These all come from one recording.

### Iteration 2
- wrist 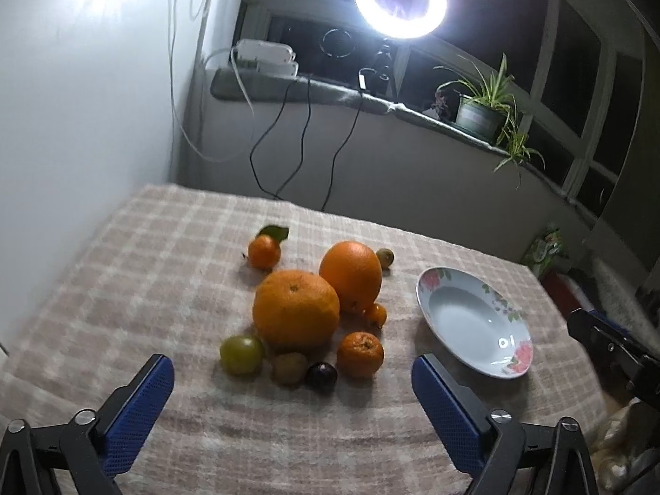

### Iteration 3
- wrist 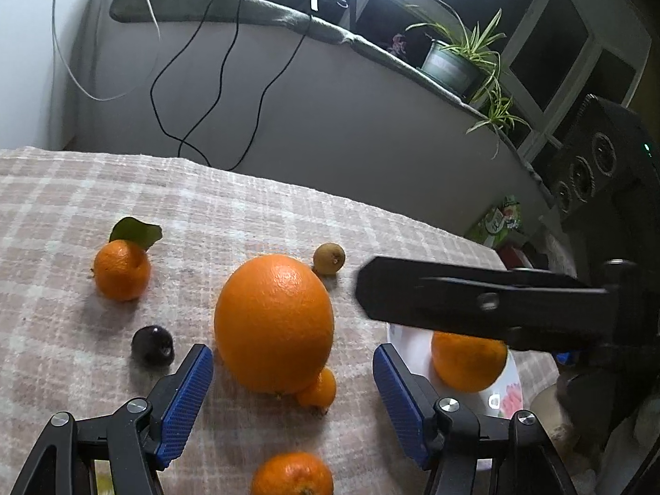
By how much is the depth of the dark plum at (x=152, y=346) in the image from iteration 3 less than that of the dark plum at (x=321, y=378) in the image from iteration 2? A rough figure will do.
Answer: 76 millimeters
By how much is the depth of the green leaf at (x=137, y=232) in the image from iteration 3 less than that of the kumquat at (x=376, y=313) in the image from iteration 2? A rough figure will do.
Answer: 119 millimeters
